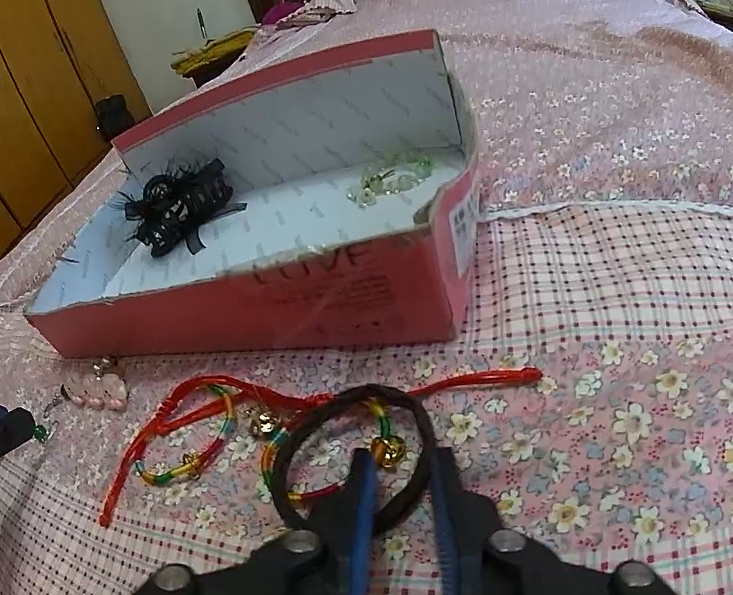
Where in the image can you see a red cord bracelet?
(204, 400)

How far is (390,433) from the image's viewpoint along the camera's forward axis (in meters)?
0.13

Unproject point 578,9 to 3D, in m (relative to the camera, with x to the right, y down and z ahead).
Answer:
(0.439, -0.661, 0.695)

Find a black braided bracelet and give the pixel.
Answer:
[391, 391]

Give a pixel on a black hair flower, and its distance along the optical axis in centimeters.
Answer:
[175,204], 27.4 centimeters

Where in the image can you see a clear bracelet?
(391, 176)

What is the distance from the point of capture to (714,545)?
6.4 cm

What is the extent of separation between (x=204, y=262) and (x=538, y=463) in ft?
0.73

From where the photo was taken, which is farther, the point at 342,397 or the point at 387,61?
the point at 387,61

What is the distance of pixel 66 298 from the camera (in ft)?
0.83

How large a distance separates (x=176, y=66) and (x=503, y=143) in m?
2.02

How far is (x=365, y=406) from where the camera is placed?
0.14 m

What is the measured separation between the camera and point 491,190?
0.22 meters

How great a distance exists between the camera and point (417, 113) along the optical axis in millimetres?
250

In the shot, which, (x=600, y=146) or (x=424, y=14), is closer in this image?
(x=600, y=146)

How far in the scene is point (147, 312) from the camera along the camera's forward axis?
0.559 feet

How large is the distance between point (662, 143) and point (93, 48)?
2644mm

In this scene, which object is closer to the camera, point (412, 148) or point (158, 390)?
point (158, 390)

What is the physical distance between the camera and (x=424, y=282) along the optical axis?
13.9cm

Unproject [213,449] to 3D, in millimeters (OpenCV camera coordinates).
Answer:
(-59, 56, 147)

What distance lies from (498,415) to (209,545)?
10.4 cm

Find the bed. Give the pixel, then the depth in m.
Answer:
[710,302], 0.126 m
